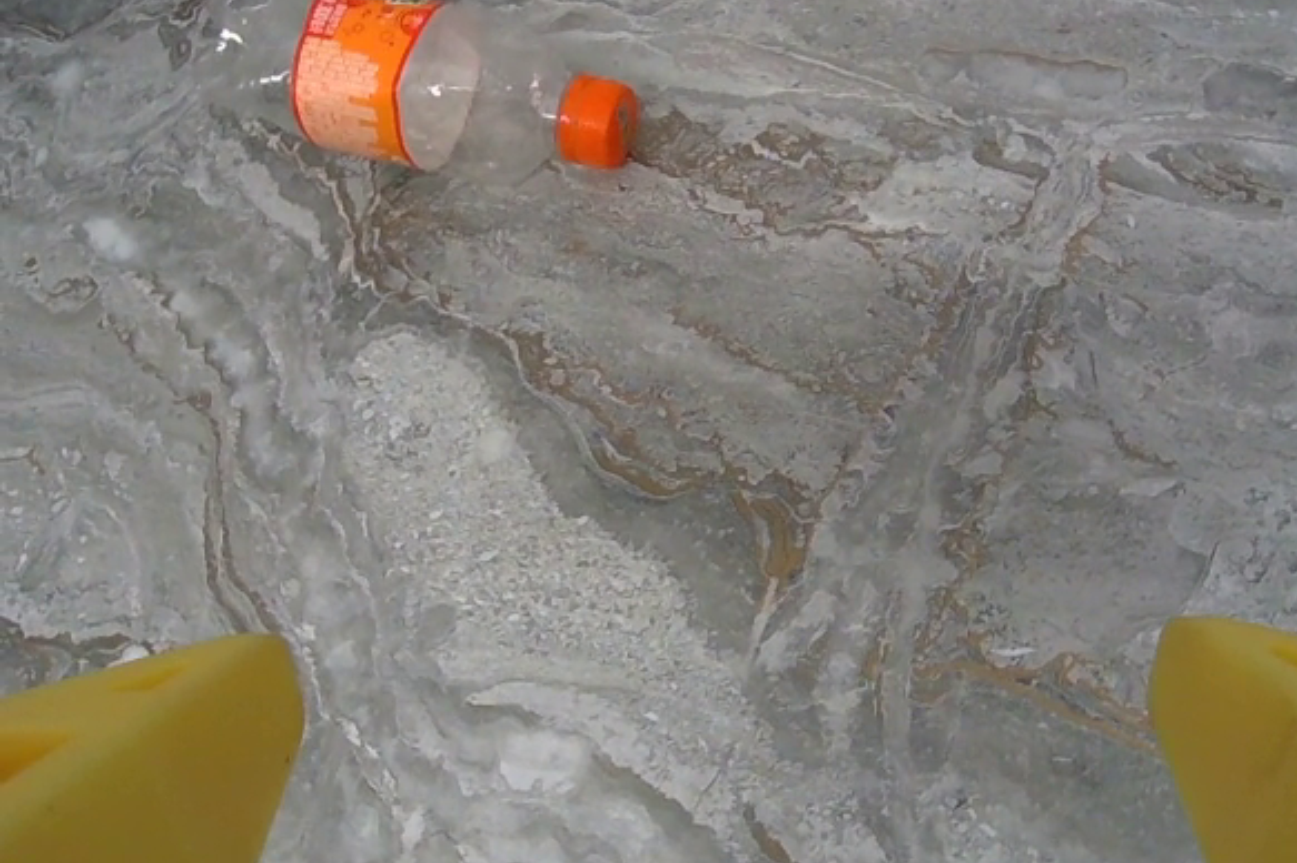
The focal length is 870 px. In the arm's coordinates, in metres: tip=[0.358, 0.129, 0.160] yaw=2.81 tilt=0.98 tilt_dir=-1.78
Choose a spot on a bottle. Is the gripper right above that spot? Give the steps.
Bottle: pixel (417, 83)
Spot straight below the gripper: (825, 767)
Offset right in the image ≈ -0.114 m
Offset up in the image ≈ 0.202 m
Image right, in the arm's axes = (cos(yaw), sin(yaw)) = (cos(2.81), sin(2.81)) = (-0.946, 0.326)
Image up, in the arm's axes = (-sin(yaw), cos(yaw)) = (-0.326, -0.946)
Move = offset right * image right + offset up * image up = -0.114 * (-0.946, 0.326) + 0.202 * (-0.326, -0.946) = (0.042, -0.228) m
Target = tip + move = (0.358, 0.129) + (0.042, -0.228) = (0.400, -0.099) m
Length of the move = sqrt(0.042^2 + (-0.228)^2) = 0.232 m
Lined up (within 0.02 m)? 0.232 >= 0.02, so no
